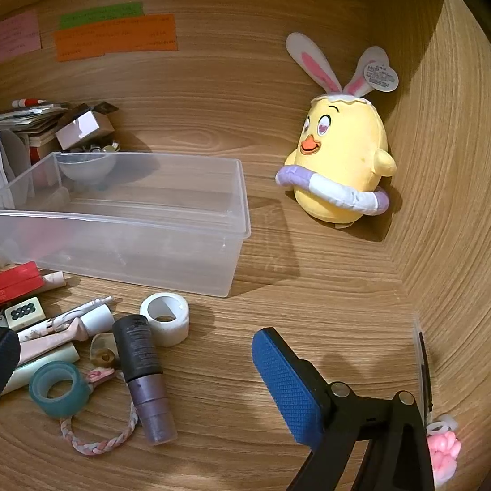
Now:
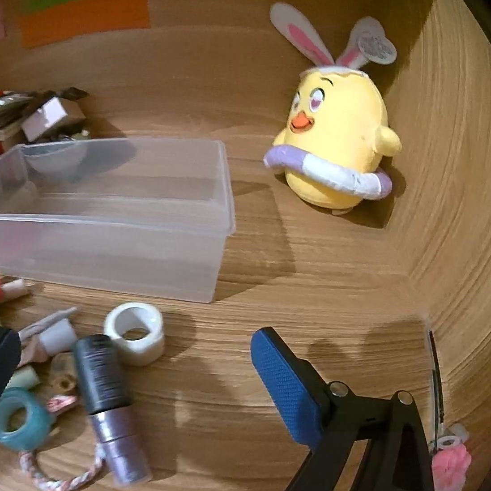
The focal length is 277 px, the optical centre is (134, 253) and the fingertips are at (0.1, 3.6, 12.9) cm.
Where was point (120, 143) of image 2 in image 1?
[145, 157]
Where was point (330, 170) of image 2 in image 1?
[333, 189]
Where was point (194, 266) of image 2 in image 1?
[212, 267]
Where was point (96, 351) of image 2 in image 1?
[135, 327]
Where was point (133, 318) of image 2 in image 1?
[163, 306]
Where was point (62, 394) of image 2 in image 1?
[102, 366]
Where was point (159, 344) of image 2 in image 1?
[185, 327]
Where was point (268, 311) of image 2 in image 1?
[275, 306]
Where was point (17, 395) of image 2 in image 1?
[60, 367]
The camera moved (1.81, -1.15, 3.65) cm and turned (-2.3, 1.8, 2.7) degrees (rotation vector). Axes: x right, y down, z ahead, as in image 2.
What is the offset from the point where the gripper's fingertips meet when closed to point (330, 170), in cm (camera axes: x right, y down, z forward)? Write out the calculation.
In image 1: (333, 189)
Lens distortion: too large to triangulate
Depth by eye ≈ 20.5 cm
Right of the camera ≈ 18.5 cm
Down from the camera ≈ -7.9 cm
From the fingertips = (right, down, depth) - fingertips = (18.5, -7.9, 20.5) - (0.1, 3.6, 12.9) = (18.4, -11.5, 7.6) cm
Between the fingers? no
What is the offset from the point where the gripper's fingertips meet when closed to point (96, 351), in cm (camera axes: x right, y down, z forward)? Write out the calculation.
In image 1: (135, 327)
Lens distortion: too large to triangulate
Depth by eye ≈ 14.4 cm
Right of the camera ≈ -2.1 cm
Down from the camera ≈ 5.3 cm
From the fingertips = (right, down, depth) - fingertips = (-2.1, 5.3, 14.4) - (0.1, 3.6, 12.9) = (-2.2, 1.7, 1.5) cm
Between the fingers? no
